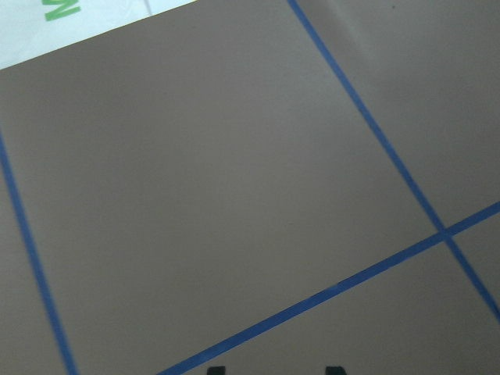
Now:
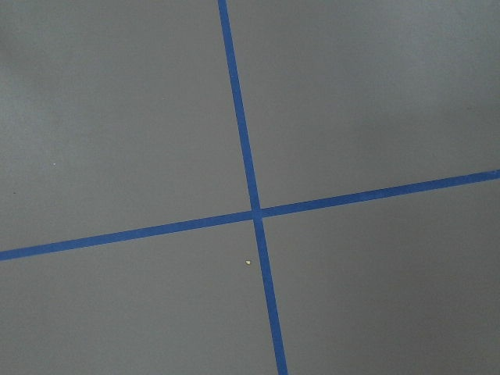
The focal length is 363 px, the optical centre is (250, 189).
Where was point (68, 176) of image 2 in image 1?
out of view
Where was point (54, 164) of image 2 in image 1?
out of view
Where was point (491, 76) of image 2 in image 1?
[315, 179]
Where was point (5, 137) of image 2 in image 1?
out of view
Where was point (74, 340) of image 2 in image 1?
out of view
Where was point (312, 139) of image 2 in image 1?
[147, 300]
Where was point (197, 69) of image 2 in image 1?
[6, 256]
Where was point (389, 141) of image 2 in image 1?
[229, 278]
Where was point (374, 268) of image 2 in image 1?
out of view
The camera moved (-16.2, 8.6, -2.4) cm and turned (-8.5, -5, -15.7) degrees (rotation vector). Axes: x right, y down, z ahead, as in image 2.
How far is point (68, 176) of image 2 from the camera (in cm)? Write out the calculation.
Match in image 1: out of view, so can't triangulate
Estimated depth ≈ 41.3 cm
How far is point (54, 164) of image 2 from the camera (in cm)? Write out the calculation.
Match in image 1: out of view, so can't triangulate
Estimated depth ≈ 41.6 cm
